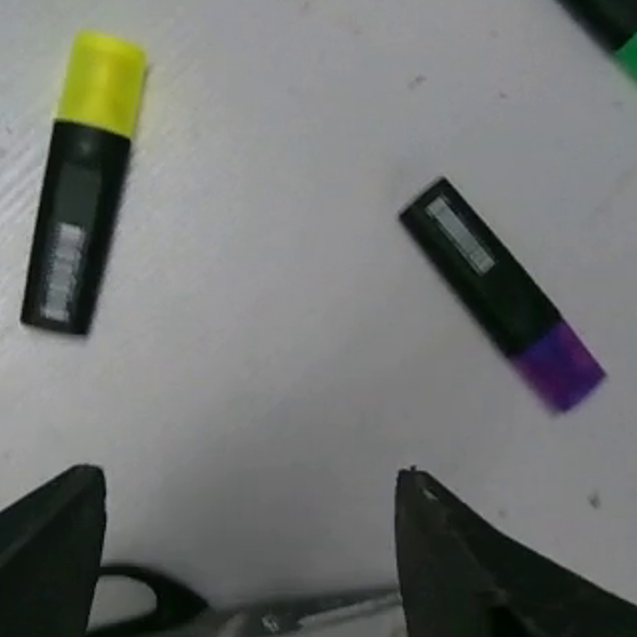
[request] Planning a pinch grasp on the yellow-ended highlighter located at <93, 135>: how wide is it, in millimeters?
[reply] 27 mm
